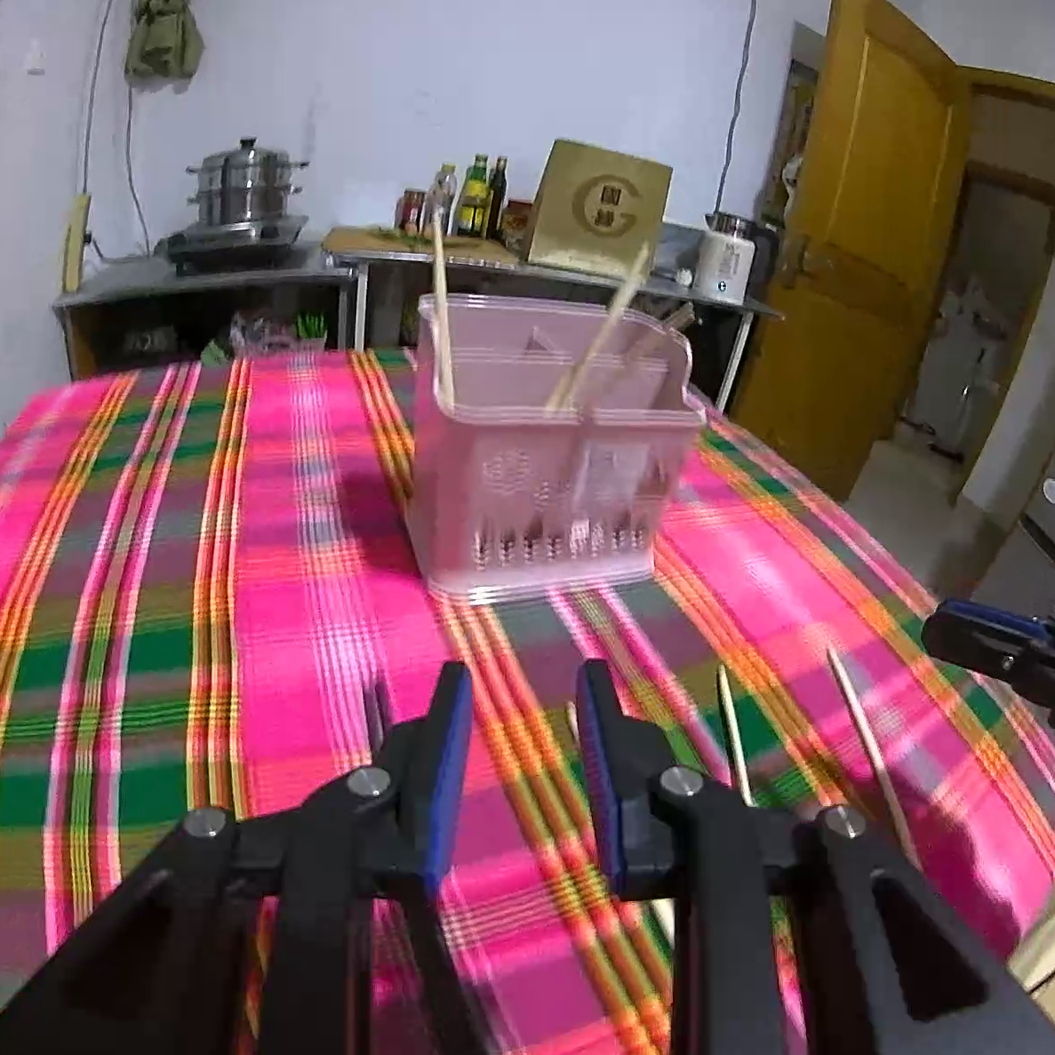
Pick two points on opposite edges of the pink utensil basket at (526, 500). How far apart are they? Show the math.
Real size ≈ 17.3 cm
Edge pixels: (550, 587), (565, 303)
Apparent size = √((565 - 550)² + (587 - 303)²) = 284 px
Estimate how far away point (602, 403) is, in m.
0.31
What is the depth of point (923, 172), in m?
1.15
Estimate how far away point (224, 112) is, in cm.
100.7
